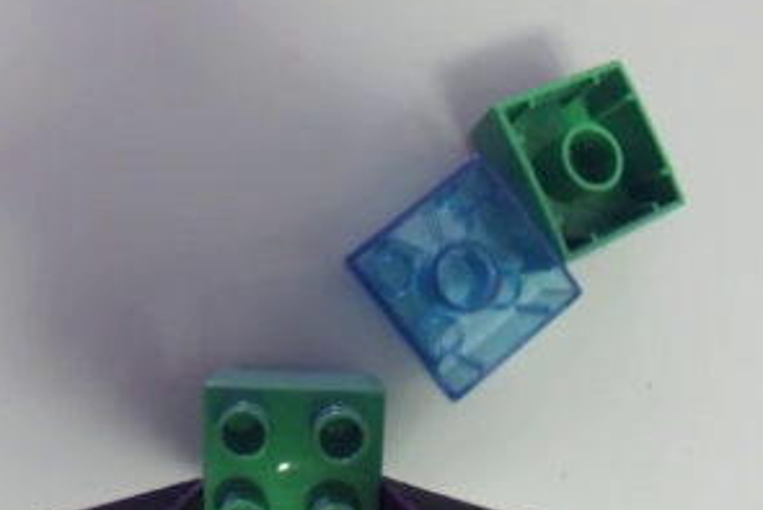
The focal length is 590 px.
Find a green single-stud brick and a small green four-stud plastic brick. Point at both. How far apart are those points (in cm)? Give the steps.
Green single-stud brick: pixel (591, 156), depth ≈ 10.2 cm
Small green four-stud plastic brick: pixel (296, 451), depth ≈ 9.4 cm
Difference in the image plane ≈ 8.0 cm
Depth difference = 10.2 - 9.4 = 0.8 cm
Straight-line distance = √(difference in the image plane² + depth difference²) = √(8.0² + 0.8²) = 8.0 cm
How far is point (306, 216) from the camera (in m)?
0.121
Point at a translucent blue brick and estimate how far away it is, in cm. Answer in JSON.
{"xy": [464, 278], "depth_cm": 10.2}
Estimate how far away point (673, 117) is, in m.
0.116
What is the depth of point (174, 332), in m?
0.124
